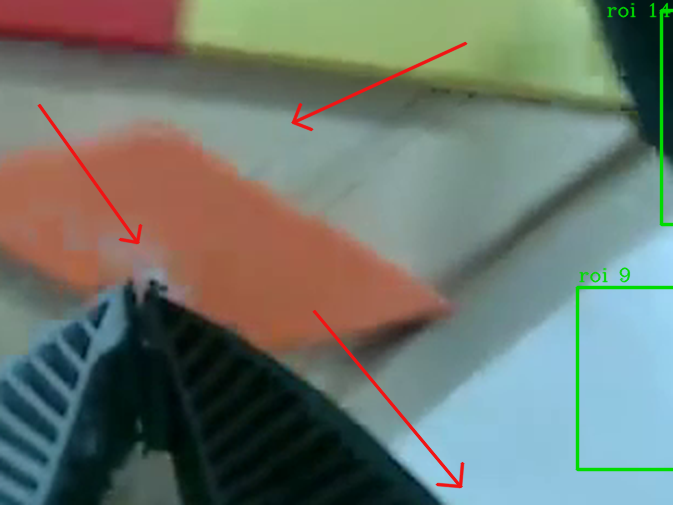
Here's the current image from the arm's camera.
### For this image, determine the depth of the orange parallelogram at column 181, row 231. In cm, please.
13.7 centimetres.

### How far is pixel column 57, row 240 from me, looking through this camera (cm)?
13.3 centimetres.

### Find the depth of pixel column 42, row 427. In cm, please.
10.1 centimetres.

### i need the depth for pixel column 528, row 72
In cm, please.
13.8 centimetres.

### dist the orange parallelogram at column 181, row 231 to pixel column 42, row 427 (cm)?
4.3 centimetres.

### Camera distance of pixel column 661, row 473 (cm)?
15.4 centimetres.

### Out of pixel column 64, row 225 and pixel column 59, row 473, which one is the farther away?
Pixel column 64, row 225.

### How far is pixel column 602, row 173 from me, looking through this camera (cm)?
14.6 centimetres.

